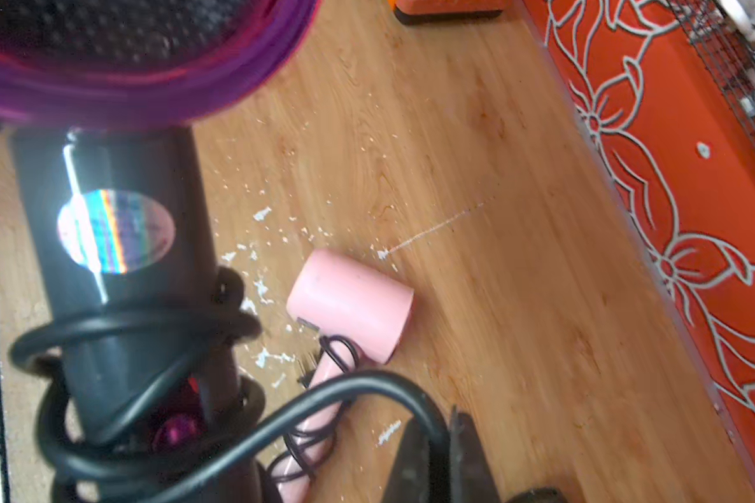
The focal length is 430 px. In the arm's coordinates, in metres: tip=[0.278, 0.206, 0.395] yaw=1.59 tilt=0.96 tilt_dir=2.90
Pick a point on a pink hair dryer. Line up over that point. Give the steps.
Pink hair dryer: at (349, 301)
Where the gripper would land: (309, 419)
Error right in the picture ≈ 0.019 m
Error up in the picture ≈ 0.094 m
Picture right, in the arm's axes = (cos(yaw), sin(yaw)) = (cos(1.59), sin(1.59)) = (-0.019, 1.000)
Picture up, in the arm's axes = (-sin(yaw), cos(yaw)) = (-1.000, -0.019)
Move = error right × picture right + error up × picture up = 0.019 × (-0.019, 1.000) + 0.094 × (-1.000, -0.019) = (-0.094, 0.017) m
Goal = tip + move = (0.278, 0.206) + (-0.094, 0.017) = (0.184, 0.223) m
Distance to move = √((-0.094)² + 0.017²) = 0.096 m
Lined up before moving (within 0.02 m)? 0.096 ≥ 0.02, so no
